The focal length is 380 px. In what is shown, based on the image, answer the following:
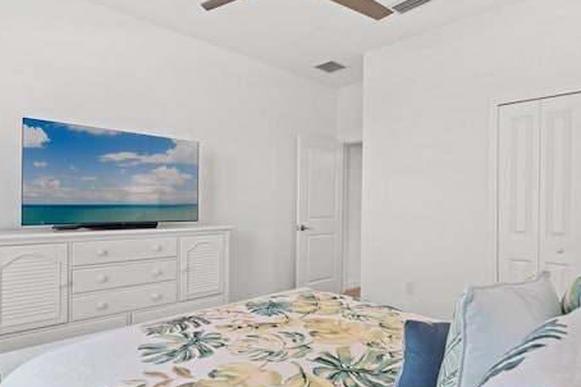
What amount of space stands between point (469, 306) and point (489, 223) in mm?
2659

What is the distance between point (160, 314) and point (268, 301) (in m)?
1.46

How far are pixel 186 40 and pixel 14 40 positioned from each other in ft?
4.65

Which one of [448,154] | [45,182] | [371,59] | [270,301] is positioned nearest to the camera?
[270,301]

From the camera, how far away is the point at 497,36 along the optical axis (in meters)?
3.12

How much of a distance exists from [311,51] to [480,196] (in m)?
2.32

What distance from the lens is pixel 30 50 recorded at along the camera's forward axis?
308cm

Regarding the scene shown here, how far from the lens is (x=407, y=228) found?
3.70 m

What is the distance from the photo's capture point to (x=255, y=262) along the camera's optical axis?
14.6 feet

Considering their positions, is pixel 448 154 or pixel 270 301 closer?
pixel 270 301

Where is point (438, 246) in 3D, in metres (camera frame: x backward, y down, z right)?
(-3.45, 0.50, 1.40)

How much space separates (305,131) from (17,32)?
3.01 meters

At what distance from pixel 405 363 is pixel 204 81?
364 centimetres

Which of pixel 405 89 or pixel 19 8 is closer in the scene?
pixel 19 8

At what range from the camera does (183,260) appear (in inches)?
133

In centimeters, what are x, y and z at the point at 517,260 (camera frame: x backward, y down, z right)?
(-294, 55, 186)

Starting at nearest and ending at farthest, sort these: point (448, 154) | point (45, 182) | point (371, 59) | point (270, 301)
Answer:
point (270, 301)
point (45, 182)
point (448, 154)
point (371, 59)

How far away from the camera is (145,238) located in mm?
3164

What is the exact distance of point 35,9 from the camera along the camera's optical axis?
10.2 ft

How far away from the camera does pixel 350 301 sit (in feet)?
7.15

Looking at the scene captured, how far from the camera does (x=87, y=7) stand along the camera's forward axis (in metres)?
3.34

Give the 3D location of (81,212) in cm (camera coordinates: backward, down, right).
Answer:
(-302, 15, -158)

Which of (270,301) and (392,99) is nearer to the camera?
(270,301)
